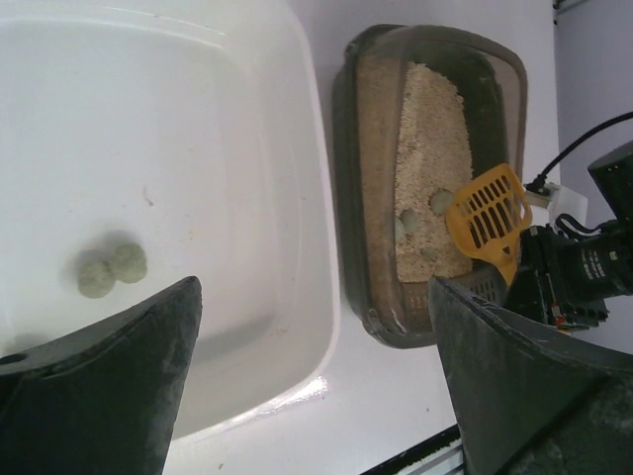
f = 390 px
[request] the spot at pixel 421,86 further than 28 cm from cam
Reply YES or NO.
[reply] YES
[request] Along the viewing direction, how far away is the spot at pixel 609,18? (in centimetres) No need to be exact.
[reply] Around 70 cm.
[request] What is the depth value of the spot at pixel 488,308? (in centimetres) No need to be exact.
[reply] 11 cm.
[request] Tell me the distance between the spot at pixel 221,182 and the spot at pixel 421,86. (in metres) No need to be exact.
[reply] Approximately 0.29 m.
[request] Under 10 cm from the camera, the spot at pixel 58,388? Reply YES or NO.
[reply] YES
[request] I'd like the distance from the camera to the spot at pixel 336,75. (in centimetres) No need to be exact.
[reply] Estimated at 43 cm.
